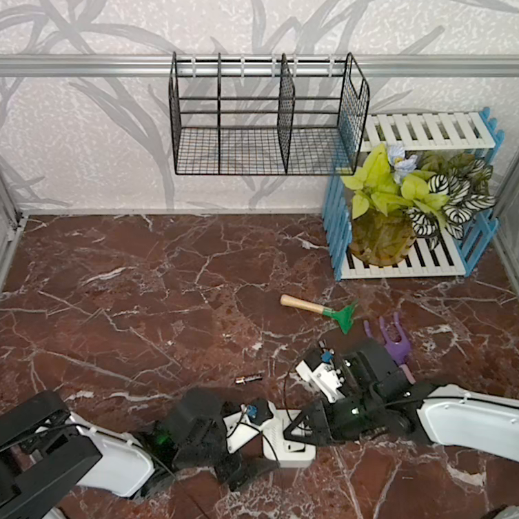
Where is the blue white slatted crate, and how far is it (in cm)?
(454, 252), 113.8 cm
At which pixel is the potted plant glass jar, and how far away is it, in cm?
(404, 200), 91.7 cm
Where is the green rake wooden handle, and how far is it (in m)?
(343, 315), 1.044 m
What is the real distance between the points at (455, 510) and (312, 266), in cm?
53.3
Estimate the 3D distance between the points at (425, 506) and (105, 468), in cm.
54.6
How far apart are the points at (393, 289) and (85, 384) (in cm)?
66.0
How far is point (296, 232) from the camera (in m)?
1.20
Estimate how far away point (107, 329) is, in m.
1.03
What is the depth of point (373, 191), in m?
0.95
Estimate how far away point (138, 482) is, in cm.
63.7
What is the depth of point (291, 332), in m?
1.03
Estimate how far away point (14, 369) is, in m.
0.97
